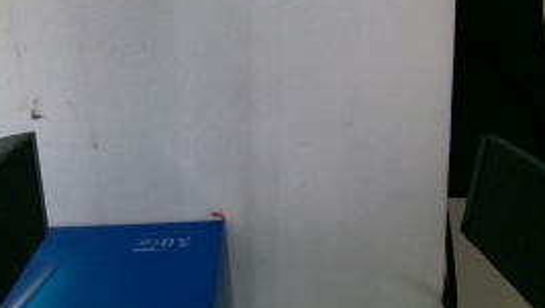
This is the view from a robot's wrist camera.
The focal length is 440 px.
- From the viewpoint of this shot, is point (264, 129) under 19 centimetres away?
1) No
2) Yes
- 1)
- Say which is nearer to the lens: point (519, 158) or point (341, 96).
1) point (341, 96)
2) point (519, 158)
- 2)
- Camera distance of point (84, 247)?
1) 7.0 centimetres
2) 10.9 centimetres
3) 26.2 centimetres
4) 16.9 centimetres
- 3)
- How far is point (203, 139) from me, looking through this camera?
1) 28.0 centimetres
2) 13.2 centimetres
- 1)
- closer to camera: point (399, 280) or point (388, 25)?
1) point (399, 280)
2) point (388, 25)
- 2)
